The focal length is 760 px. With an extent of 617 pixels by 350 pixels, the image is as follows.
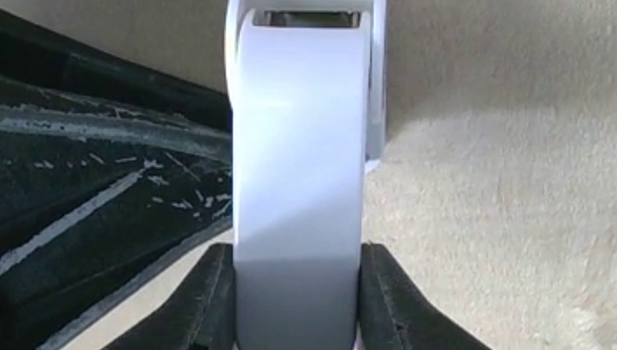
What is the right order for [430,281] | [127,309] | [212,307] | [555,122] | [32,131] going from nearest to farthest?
[212,307]
[32,131]
[555,122]
[430,281]
[127,309]

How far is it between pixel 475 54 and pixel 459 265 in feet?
0.193

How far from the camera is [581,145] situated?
0.552ft

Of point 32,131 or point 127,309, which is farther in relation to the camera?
point 127,309

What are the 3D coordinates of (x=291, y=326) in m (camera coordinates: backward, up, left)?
(-0.133, -0.027, 0.003)

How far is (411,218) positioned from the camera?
0.641 ft

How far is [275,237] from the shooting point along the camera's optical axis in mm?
128

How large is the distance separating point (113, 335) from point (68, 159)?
0.436 ft

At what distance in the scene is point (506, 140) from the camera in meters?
0.174

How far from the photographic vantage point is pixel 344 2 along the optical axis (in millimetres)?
139

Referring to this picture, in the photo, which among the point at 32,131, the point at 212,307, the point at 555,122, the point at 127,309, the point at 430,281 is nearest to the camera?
the point at 212,307

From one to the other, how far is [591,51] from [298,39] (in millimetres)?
69

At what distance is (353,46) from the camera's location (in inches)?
4.85

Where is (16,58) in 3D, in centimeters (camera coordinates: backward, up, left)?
(-16.2, 2.5, 6.3)

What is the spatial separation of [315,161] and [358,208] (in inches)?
0.43

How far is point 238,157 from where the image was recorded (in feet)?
0.410

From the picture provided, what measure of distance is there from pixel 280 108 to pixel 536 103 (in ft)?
0.233

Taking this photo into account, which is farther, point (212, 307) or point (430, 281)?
point (430, 281)

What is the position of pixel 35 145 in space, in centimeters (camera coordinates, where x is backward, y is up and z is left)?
(-14.5, 0.6, 5.3)

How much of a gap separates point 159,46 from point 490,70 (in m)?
0.085

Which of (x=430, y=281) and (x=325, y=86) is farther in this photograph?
(x=430, y=281)

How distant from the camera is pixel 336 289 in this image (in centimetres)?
13.0

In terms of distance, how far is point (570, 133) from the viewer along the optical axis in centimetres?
16.8
